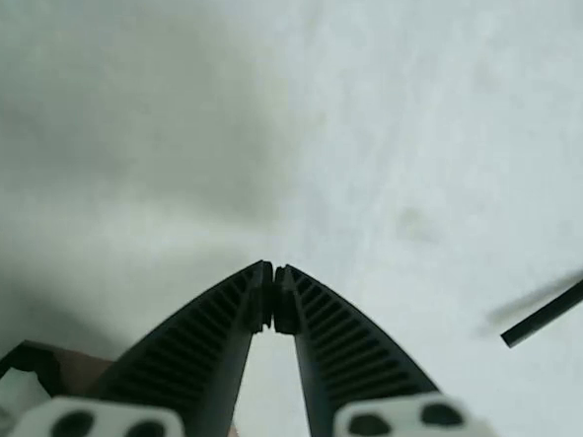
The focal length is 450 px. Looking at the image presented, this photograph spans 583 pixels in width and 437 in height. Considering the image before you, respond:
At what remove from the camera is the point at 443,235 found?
0.141m

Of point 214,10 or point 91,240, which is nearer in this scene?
point 214,10

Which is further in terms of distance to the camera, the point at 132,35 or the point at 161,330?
the point at 132,35

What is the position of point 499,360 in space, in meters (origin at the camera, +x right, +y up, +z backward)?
(0.074, -0.051, -0.163)

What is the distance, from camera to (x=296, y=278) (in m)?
0.122

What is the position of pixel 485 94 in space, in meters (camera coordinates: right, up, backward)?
(0.052, 0.033, -0.121)

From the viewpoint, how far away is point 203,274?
15.0 cm

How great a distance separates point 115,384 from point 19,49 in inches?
3.69

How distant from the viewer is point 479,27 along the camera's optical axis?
114 mm

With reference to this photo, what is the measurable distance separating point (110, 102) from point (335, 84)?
6.3 cm

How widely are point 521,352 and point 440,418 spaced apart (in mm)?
106

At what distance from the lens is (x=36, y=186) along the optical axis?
0.137 metres

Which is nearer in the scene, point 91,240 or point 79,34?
point 79,34

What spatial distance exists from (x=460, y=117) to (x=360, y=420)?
0.283ft

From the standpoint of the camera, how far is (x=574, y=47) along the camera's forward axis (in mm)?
116

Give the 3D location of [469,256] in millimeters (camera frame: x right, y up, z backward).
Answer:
(56, -12, -144)

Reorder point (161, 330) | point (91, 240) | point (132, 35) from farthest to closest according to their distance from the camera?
point (91, 240) → point (132, 35) → point (161, 330)

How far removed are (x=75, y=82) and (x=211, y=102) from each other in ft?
0.124

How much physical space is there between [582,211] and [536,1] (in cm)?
6.3

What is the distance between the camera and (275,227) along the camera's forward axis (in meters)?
0.141

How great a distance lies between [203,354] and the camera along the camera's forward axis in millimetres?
91

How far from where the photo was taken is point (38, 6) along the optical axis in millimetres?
114

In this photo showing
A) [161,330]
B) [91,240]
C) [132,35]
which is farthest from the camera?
[91,240]
